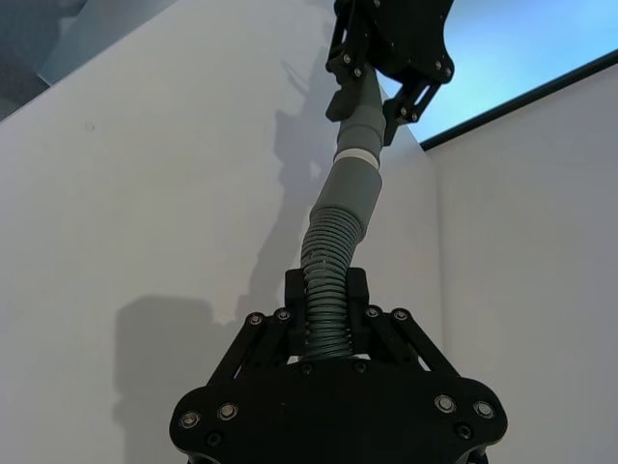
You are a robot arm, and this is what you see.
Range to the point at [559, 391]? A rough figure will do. around 18 in
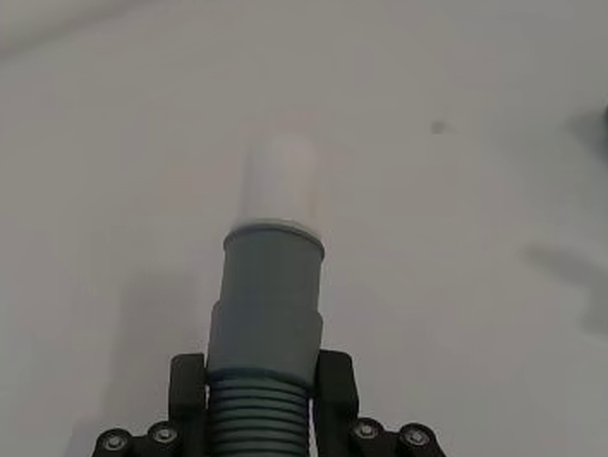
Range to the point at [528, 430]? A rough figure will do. around 8 in
